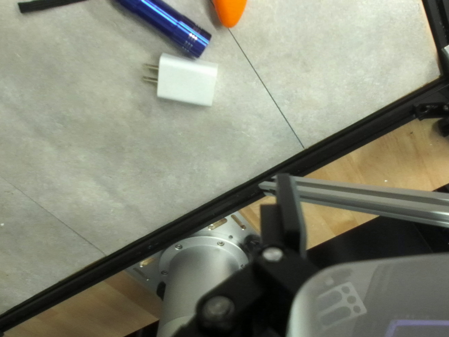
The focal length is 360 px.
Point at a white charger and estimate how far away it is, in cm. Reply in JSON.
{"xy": [185, 80], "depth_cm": 32.5}
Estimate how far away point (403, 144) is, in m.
0.414
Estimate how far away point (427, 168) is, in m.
0.436
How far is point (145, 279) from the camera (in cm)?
49.4
